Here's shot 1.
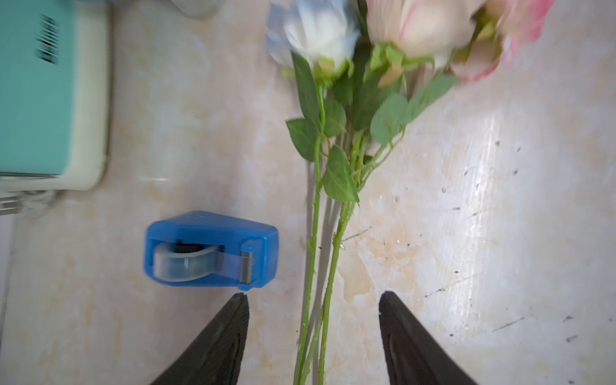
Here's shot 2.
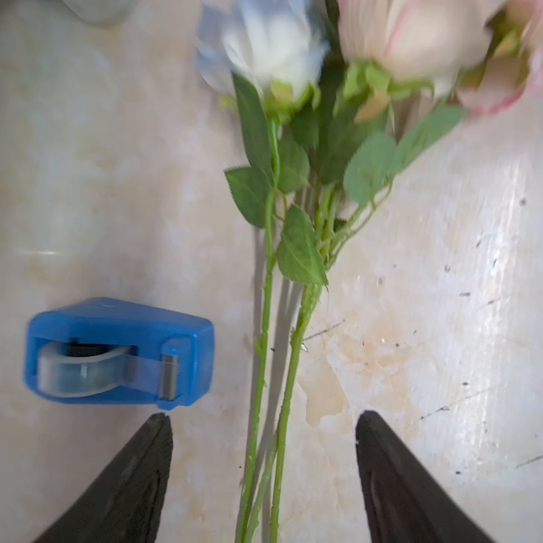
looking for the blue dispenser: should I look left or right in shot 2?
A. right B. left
B

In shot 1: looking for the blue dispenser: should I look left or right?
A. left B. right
A

